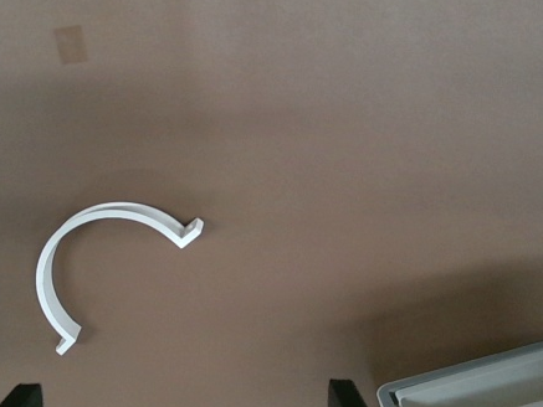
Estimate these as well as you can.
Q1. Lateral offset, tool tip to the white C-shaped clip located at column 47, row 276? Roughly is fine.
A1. Left by 0.16 m.

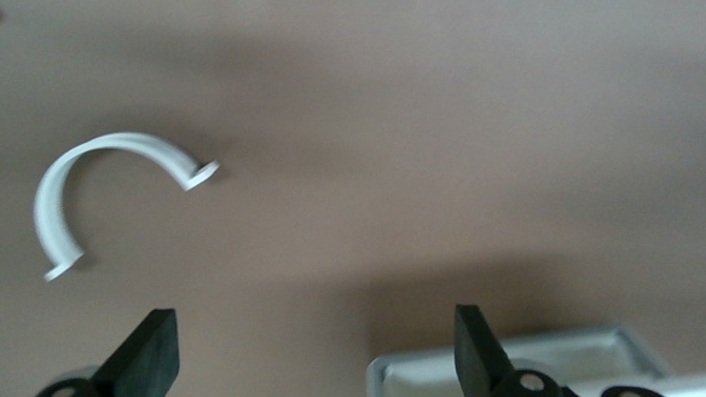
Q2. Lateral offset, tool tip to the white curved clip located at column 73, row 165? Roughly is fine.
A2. Left by 0.26 m.

